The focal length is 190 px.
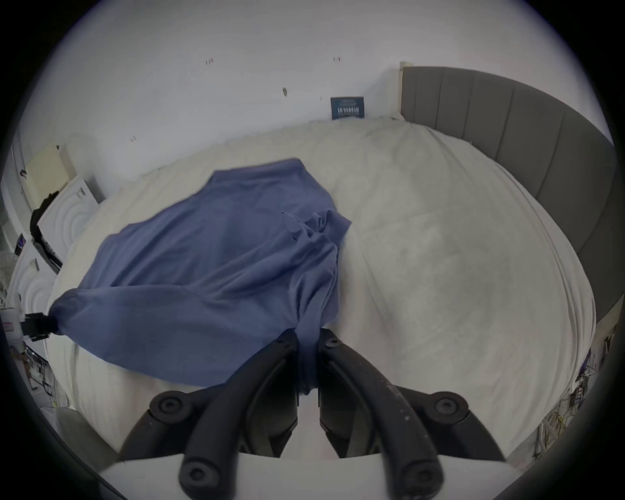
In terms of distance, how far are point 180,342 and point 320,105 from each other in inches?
41.18

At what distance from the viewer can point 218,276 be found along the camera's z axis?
0.659 ft

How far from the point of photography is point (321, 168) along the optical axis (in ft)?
1.150

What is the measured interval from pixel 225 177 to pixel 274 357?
358mm

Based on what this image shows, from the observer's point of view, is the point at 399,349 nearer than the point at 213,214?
Yes

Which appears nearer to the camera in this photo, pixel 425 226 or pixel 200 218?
pixel 425 226

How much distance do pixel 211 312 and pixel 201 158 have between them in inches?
27.59

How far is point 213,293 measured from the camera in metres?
0.186

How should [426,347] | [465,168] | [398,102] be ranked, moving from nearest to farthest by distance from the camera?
1. [426,347]
2. [465,168]
3. [398,102]

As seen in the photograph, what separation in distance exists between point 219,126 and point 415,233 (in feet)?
3.409

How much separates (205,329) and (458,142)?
0.712 m

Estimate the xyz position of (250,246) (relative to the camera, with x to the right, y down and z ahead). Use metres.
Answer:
(-0.080, -0.005, 0.228)

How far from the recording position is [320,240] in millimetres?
208

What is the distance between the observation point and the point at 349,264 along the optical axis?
208 mm

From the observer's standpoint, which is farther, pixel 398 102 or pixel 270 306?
pixel 398 102

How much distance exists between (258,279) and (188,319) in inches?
3.88

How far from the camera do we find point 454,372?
117 millimetres

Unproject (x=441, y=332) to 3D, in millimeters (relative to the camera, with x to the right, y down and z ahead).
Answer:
(129, 82, 145)

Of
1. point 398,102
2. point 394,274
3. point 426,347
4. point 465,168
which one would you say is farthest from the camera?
point 398,102

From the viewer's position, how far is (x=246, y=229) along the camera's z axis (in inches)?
9.77

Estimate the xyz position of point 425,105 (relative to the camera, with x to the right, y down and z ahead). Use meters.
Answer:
(0.450, -0.580, 0.493)

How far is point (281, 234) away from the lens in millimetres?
227

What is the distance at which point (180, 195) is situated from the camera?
37.5 centimetres
